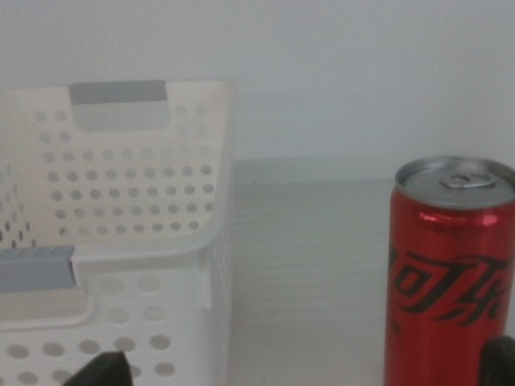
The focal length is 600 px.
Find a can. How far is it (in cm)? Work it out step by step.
Location: (451, 309)
Endpoints: (387, 302), (506, 314)
Apparent span = √((506 - 387)² + (314 - 302)²) = 120 px
True span ≈ 5.1 cm
Depth = focal length · true span / apparent span = 600 · 5.1 / 120 = 25.5 cm
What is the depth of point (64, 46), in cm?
57.1
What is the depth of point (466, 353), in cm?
26.6
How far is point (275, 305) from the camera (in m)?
0.439
